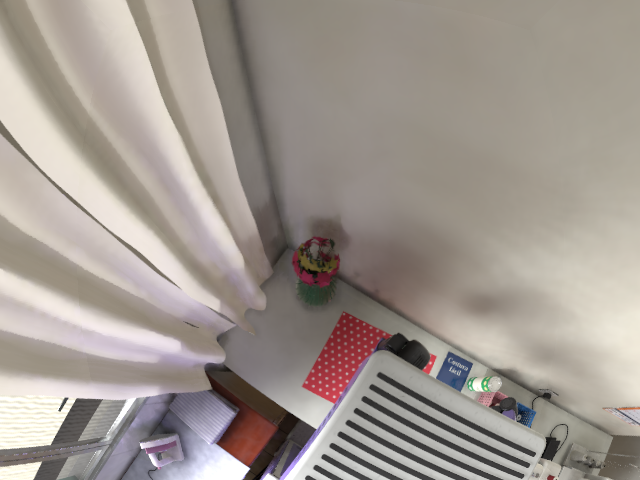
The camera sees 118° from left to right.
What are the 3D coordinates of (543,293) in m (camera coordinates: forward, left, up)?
(0.630, -0.560, -0.134)

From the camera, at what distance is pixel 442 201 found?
62.7cm

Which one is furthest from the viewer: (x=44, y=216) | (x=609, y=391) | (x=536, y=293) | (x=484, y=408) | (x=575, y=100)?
(x=609, y=391)

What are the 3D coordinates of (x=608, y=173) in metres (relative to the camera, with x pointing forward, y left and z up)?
(0.314, -0.432, 0.099)

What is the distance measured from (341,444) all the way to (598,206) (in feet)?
2.054

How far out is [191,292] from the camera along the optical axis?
69.4 cm

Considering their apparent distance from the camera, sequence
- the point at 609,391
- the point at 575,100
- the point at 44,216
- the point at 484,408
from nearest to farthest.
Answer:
the point at 575,100
the point at 44,216
the point at 484,408
the point at 609,391

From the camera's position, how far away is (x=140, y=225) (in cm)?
45.0

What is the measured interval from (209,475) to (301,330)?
2.745 feet

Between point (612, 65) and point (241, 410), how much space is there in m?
1.554

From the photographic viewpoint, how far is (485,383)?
108.0 centimetres

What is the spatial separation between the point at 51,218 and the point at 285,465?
52.94 inches

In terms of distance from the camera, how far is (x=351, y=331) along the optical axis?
1373mm

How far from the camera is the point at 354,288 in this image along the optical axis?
59.02 inches

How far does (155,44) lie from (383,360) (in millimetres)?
693

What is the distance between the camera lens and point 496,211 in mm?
545

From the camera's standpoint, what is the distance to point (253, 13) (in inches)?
18.63

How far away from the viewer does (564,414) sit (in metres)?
1.124

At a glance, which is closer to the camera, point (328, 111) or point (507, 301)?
point (328, 111)

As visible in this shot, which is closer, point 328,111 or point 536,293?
point 328,111

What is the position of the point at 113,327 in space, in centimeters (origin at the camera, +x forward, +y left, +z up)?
(51.3, 41.7, -17.7)

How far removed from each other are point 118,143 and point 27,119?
0.681ft

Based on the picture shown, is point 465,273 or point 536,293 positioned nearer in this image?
point 536,293
